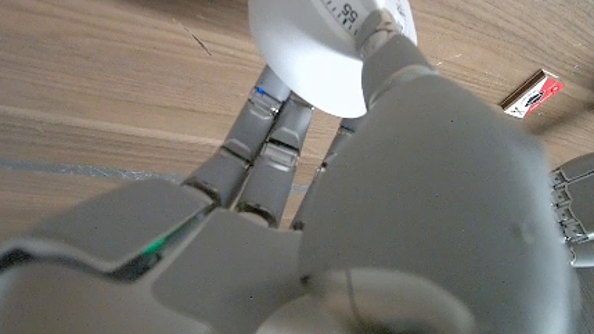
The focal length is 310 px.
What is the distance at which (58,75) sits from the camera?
0.268 meters

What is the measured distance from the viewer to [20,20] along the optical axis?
0.753 ft

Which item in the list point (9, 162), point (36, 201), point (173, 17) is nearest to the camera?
point (173, 17)

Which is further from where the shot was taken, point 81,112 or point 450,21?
point 81,112

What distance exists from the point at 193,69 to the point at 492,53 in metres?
0.282

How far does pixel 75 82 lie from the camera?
0.901ft

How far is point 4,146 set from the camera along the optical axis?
32.5 cm

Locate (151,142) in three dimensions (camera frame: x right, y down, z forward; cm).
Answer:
(-15.1, -2.4, 34.3)

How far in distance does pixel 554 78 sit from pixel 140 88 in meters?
0.424

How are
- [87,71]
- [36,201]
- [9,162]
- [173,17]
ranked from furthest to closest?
[36,201] > [9,162] > [87,71] > [173,17]

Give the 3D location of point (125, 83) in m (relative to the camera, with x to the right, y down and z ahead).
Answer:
(-0.145, -0.066, 0.280)

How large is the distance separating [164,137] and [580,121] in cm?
54.1

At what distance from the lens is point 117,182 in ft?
1.292

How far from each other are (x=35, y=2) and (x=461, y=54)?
1.108 ft

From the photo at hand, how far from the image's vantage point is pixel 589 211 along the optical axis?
32.3 cm

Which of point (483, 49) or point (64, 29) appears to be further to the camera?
point (483, 49)

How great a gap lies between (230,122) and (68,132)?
15.1 centimetres

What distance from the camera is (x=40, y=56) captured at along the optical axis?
9.94 inches

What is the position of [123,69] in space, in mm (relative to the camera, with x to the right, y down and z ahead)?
(-140, -74, 269)

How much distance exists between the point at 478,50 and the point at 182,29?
10.45 inches

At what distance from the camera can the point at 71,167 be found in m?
0.362

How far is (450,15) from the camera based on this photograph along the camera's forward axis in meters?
0.253

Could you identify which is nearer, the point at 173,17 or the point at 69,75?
the point at 173,17
